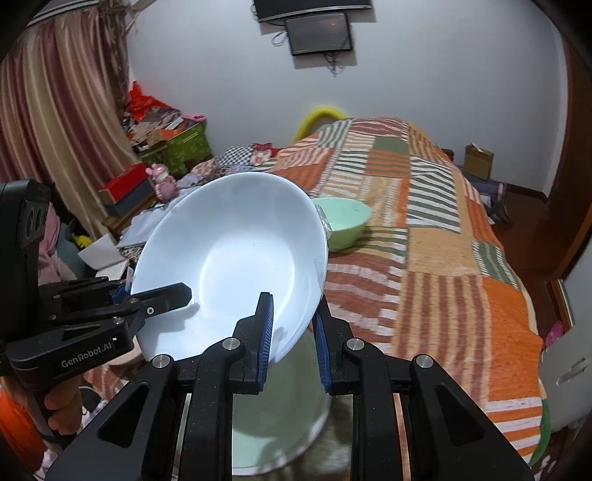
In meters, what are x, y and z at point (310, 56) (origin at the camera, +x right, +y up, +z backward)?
(0.138, 1.242, -1.119)

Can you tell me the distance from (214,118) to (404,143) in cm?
159.2

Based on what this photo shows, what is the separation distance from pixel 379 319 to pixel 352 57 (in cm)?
155.1

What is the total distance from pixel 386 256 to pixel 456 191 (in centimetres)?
31.8

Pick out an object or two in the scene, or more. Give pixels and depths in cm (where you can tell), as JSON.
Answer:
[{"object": "patchwork quilt", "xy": [437, 229], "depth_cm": 34.6}, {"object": "white deep plate", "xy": [236, 259], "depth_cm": 17.7}, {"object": "green bowl", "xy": [343, 221]}, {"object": "pale green plate", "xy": [278, 425], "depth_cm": 15.9}, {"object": "pink toy", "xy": [164, 182], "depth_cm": 101.4}]

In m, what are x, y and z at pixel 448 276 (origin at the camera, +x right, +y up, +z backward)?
(0.224, -0.043, -0.264)

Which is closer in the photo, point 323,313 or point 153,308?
point 323,313

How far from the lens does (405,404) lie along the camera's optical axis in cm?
6.1

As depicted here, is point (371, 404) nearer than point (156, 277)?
Yes

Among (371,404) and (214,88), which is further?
(214,88)

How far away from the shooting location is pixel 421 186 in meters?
0.440

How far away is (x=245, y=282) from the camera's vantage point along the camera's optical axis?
0.167m

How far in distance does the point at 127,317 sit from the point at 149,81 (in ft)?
7.701

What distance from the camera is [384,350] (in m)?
0.208

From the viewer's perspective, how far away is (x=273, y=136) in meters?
1.623

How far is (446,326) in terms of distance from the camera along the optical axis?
0.206m

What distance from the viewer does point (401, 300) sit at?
0.847 feet

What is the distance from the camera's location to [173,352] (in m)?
0.131
